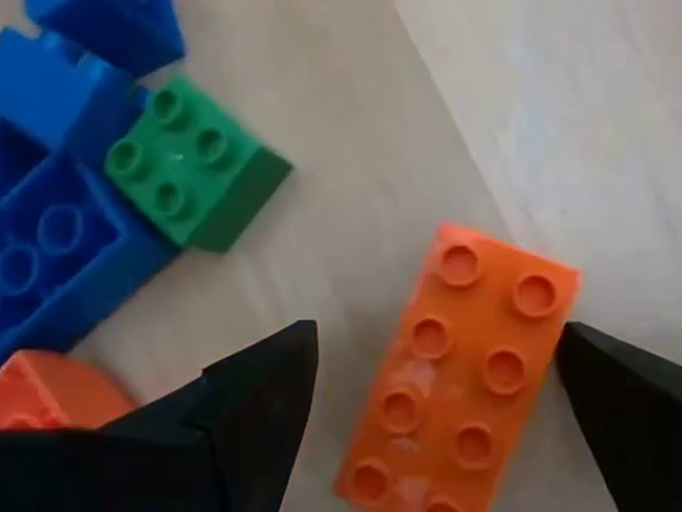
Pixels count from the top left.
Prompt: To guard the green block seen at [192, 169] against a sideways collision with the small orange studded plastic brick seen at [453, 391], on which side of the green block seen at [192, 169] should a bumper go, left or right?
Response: Right

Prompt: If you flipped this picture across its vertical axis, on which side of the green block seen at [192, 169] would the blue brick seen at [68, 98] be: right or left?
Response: Right

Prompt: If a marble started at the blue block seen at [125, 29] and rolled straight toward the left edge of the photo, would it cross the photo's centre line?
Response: No

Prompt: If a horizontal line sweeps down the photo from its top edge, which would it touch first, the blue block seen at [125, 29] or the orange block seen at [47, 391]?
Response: The blue block

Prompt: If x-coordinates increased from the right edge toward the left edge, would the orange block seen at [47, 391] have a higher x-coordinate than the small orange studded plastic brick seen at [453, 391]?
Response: Yes

